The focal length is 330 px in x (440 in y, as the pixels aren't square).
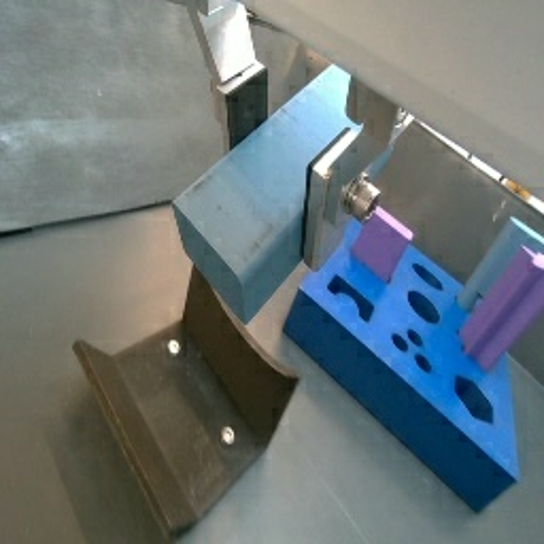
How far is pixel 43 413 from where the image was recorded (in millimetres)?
234

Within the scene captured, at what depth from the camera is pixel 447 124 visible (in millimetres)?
67

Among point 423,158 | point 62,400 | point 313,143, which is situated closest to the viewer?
point 313,143

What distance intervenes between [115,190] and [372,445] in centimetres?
34.7

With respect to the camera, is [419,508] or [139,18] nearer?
[419,508]

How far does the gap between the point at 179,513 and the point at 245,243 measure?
0.508 feet

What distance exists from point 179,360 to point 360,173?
22.0 cm

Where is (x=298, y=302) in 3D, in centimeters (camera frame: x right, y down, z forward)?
(3.4, 2.4, 34.7)

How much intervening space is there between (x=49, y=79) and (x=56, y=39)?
3.7 cm

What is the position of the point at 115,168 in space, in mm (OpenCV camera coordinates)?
(-175, -91, 386)

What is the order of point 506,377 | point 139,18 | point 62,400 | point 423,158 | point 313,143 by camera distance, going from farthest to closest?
point 423,158 → point 139,18 → point 506,377 → point 62,400 → point 313,143

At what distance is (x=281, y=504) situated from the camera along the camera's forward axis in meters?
0.25

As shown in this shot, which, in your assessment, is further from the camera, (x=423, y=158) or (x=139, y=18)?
(x=423, y=158)

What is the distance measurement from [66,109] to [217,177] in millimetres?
311

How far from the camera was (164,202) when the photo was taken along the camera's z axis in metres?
0.43

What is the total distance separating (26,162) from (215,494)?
0.975ft

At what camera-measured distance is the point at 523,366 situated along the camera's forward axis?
1.627 ft

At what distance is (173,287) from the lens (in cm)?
35.0

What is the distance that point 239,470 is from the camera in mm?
251

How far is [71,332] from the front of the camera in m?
0.28

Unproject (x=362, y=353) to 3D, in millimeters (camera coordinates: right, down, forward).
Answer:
(95, 60, 325)

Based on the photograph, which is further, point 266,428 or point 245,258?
point 266,428

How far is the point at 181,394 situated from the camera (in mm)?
272
